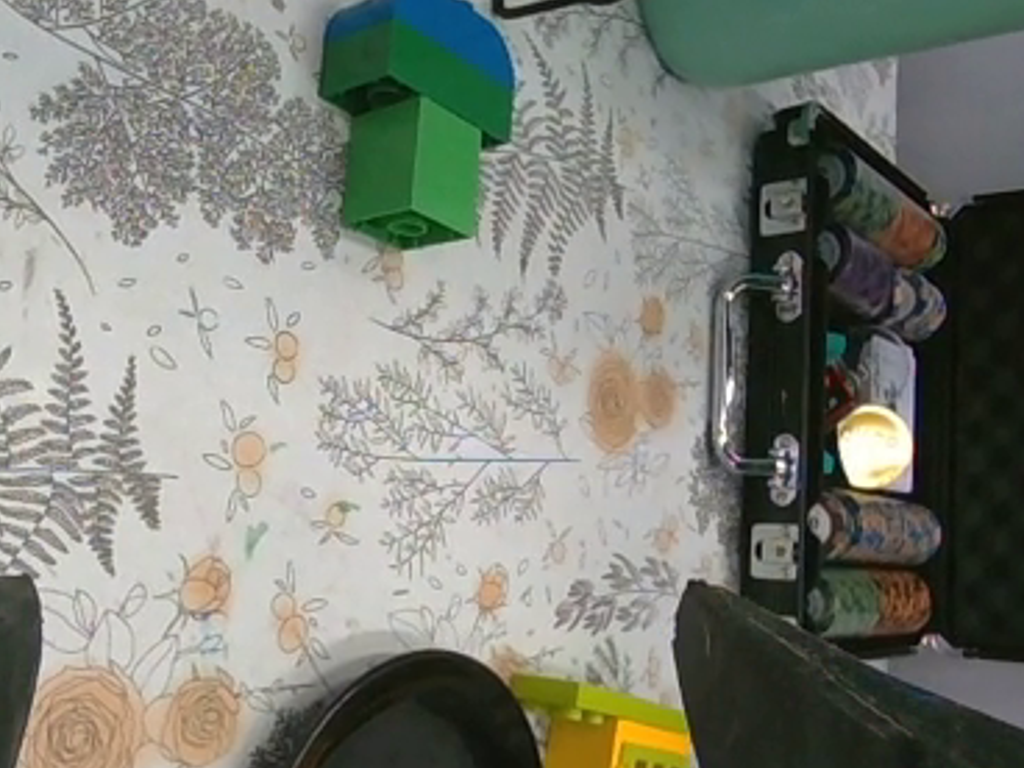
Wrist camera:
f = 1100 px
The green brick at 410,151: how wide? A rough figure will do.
Just about 4 cm.
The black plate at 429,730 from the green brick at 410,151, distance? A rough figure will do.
Approximately 20 cm.
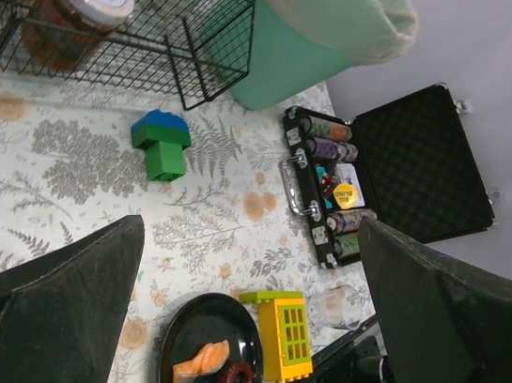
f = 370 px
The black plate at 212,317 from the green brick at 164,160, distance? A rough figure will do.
Approximately 19 cm.
